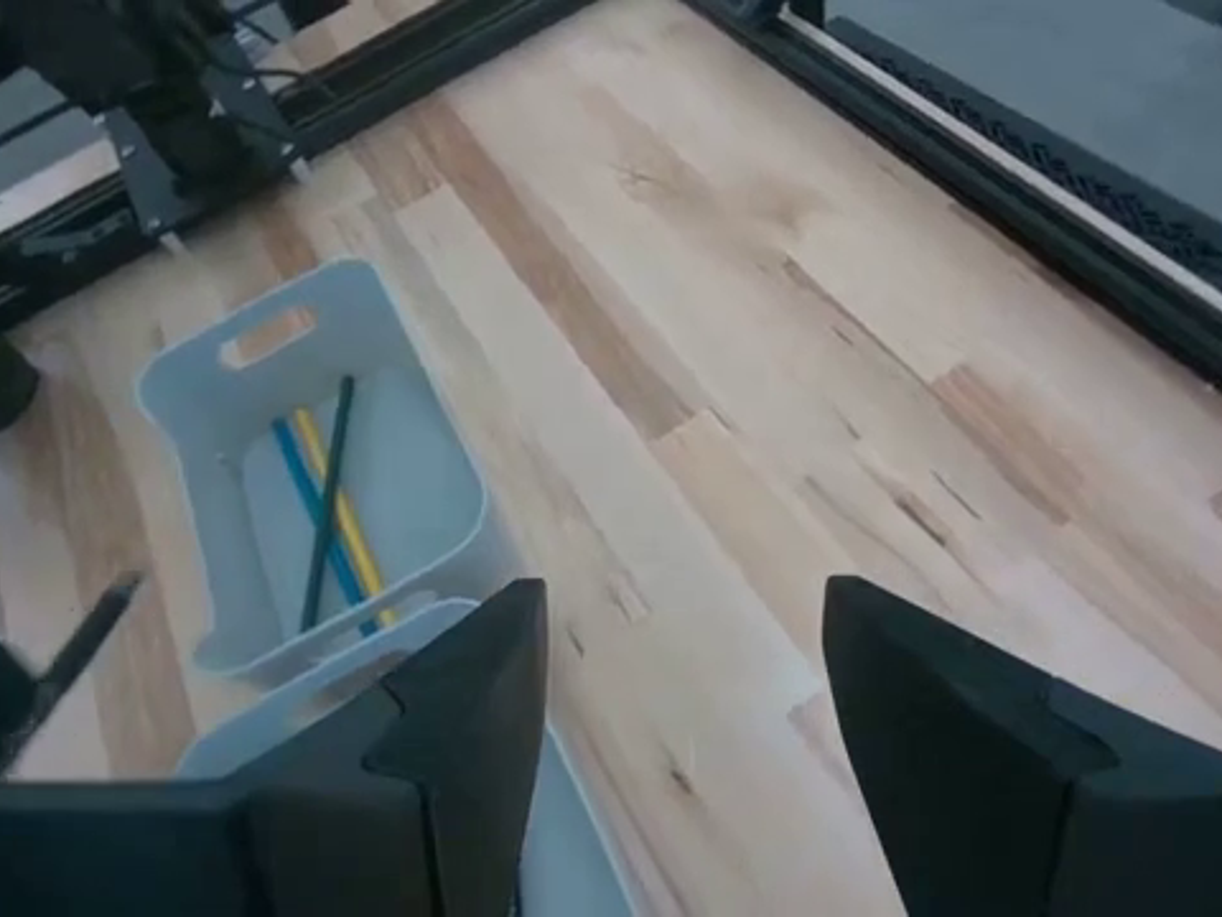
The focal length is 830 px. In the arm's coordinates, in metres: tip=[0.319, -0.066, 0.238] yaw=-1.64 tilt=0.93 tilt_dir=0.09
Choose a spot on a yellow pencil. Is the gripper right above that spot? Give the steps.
Yellow pencil: at (362, 561)
Spot straight below the gripper: (763, 846)
Gap right in the image ≈ -0.191 m
Gap up in the image ≈ 0.137 m
Image right, in the arm's axes = (cos(yaw), sin(yaw)) = (cos(-1.64), sin(-1.64)) = (-0.069, -0.998)
Image up, in the arm's axes = (-sin(yaw), cos(yaw)) = (0.998, -0.069)
Move = gap right × image right + gap up × image up = -0.191 × (-0.069, -0.998) + 0.137 × (0.998, -0.069) = (0.150, 0.181) m
Goal = tip + move = (0.319, -0.066) + (0.150, 0.181) = (0.469, 0.115) m
Distance to move = √(0.150² + 0.181²) = 0.235 m
Lined up (within 0.02 m)? 0.235 ≥ 0.02, so no
